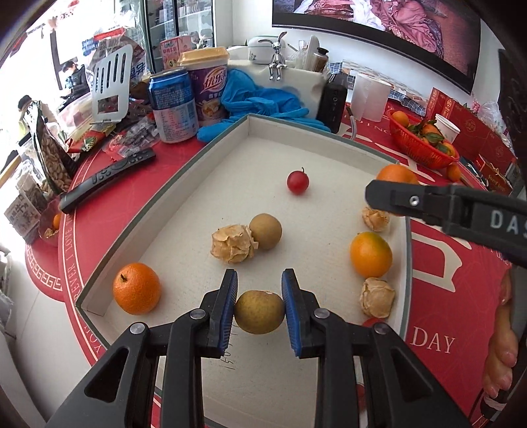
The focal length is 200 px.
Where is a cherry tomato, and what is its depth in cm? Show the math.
Location: (297, 180)
Endpoints: (292, 171), (303, 192)
Size in pixels = √((303 − 292)² + (192 − 171)²) = 24 px
Real size ≈ 2.2 cm
Depth = focal length × real size / size in pixels = 200 × 2.2 / 24 = 18.3 cm
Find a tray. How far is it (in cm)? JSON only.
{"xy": [235, 180], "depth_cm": 20.4}
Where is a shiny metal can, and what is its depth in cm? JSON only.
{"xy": [173, 101], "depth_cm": 21.0}
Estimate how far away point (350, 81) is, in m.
1.064
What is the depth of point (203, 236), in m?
0.162
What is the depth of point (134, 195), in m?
0.200
